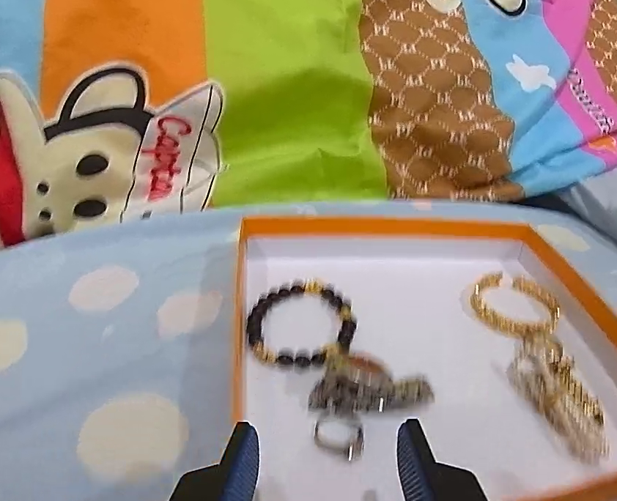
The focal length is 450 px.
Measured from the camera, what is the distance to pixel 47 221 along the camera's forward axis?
0.976 ft

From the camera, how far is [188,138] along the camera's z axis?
0.34m

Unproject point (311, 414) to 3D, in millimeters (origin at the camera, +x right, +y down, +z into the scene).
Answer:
(1, 70, 184)

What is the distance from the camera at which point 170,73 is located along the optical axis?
0.32 metres

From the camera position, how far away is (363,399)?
18.4 centimetres

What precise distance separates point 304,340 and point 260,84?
0.722 feet

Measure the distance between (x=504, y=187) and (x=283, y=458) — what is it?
0.34 meters

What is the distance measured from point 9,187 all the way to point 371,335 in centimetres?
27.5

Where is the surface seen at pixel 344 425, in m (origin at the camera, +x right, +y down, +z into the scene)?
(0.015, 0.073, 0.178)

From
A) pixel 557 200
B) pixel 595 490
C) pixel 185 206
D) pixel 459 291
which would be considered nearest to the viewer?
pixel 595 490

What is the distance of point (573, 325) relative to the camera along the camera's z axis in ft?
0.80

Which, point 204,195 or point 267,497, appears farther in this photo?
point 204,195

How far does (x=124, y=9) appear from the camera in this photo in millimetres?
303

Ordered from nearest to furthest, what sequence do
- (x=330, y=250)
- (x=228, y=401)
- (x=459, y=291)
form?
1. (x=228, y=401)
2. (x=459, y=291)
3. (x=330, y=250)

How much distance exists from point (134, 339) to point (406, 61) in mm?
349

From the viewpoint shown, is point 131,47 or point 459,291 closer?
point 459,291

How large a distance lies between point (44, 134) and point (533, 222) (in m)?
0.42

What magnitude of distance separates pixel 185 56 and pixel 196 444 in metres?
0.29

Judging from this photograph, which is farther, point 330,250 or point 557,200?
point 557,200

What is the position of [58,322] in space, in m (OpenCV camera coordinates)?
(-0.143, 0.037, 0.227)

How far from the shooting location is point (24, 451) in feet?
0.50

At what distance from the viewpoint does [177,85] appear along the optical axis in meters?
0.33

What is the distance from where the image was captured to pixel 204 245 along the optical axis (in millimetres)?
303
